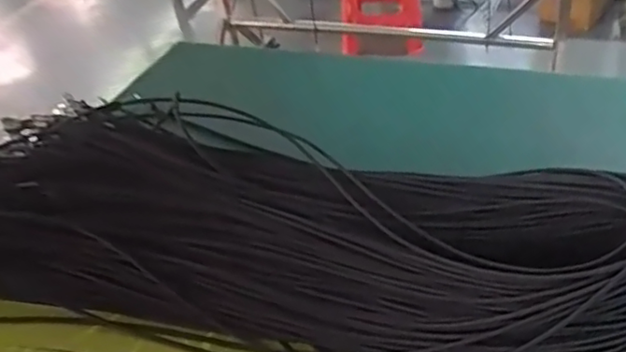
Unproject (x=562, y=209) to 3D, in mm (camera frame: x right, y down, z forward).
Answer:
(220, 28, 509)

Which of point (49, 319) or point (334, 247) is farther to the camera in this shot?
point (49, 319)

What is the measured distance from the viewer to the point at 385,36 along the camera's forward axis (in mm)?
2440

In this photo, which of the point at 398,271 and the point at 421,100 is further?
the point at 421,100

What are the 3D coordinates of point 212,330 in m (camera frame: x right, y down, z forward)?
(-0.082, 0.136, 0.559)

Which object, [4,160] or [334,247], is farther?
[4,160]

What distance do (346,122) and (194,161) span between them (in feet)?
1.316

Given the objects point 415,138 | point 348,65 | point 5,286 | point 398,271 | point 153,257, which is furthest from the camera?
point 415,138

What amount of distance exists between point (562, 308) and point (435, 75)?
1.978 feet

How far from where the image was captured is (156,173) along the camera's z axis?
2.239ft

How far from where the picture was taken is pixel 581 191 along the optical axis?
1.650ft

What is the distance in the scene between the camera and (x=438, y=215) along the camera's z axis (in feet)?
1.853

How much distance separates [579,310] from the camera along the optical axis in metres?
0.396

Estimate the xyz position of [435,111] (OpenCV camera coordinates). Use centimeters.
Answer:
(20.6, -10.6, 101.3)

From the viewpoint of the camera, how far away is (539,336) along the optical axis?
407 millimetres

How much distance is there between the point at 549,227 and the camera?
507 mm

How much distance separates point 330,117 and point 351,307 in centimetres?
57.2

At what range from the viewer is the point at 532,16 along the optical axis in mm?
2515

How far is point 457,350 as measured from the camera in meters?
0.441

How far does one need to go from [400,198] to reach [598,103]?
1.676 feet

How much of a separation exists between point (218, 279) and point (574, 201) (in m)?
0.318

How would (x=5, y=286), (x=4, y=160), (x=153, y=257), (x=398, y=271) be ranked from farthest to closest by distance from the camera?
(x=4, y=160) > (x=5, y=286) > (x=153, y=257) > (x=398, y=271)

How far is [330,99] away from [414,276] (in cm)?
54.2
